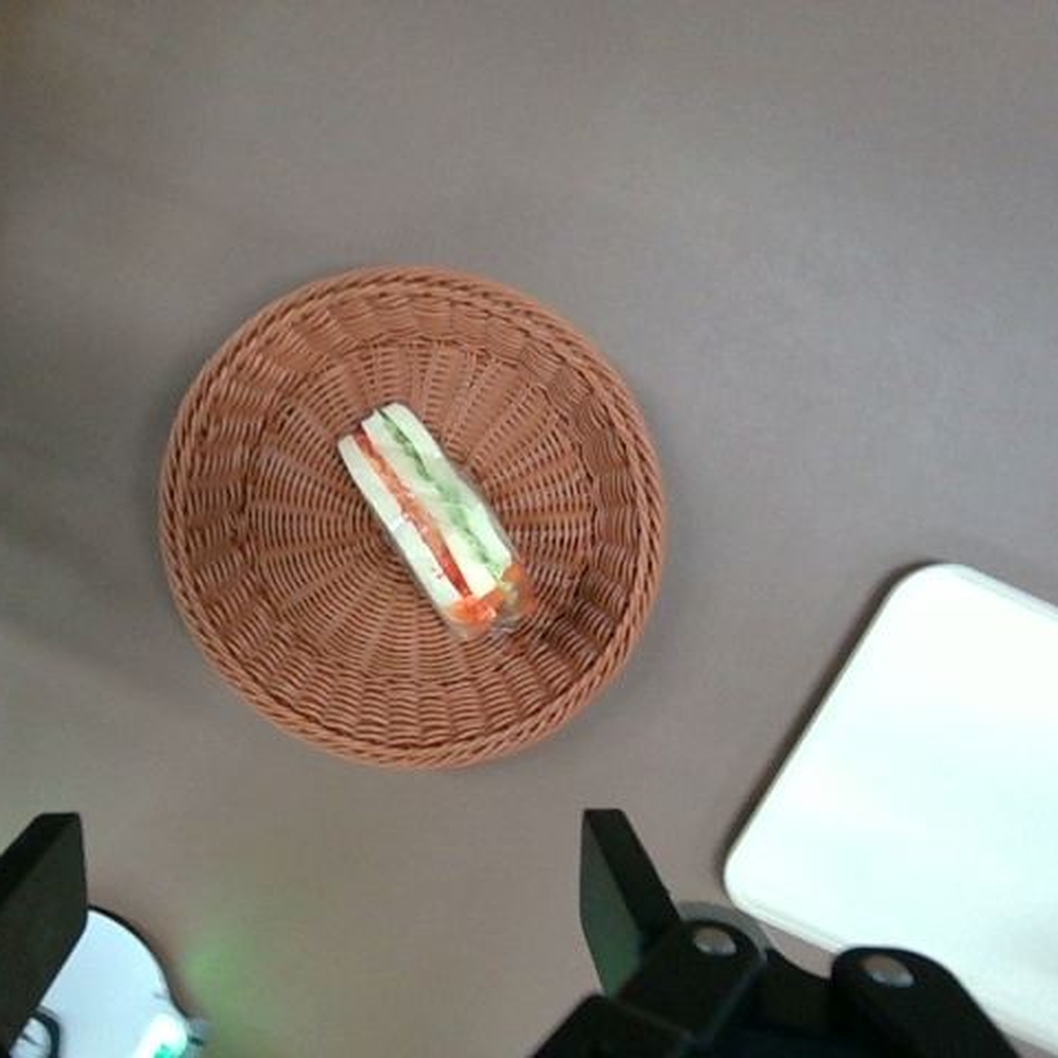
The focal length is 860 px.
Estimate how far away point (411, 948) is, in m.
0.62
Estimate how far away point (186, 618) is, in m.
0.52
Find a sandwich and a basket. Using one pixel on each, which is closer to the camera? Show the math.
Sandwich: pixel (433, 519), depth ≈ 44.2 cm
Basket: pixel (281, 640), depth ≈ 54.9 cm
Depths: 44.2 < 54.9
Closer to the camera: sandwich
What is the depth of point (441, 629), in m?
0.54
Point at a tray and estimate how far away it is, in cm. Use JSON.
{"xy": [962, 796], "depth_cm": 54.5}
